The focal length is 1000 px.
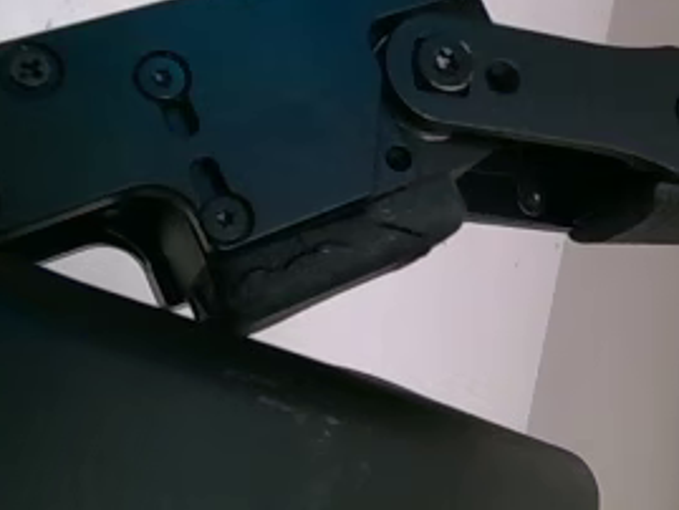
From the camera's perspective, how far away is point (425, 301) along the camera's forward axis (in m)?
0.56

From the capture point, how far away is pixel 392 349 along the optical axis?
0.52 meters

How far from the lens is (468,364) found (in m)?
0.63

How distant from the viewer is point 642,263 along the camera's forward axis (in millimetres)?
894

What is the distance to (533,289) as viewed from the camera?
748mm
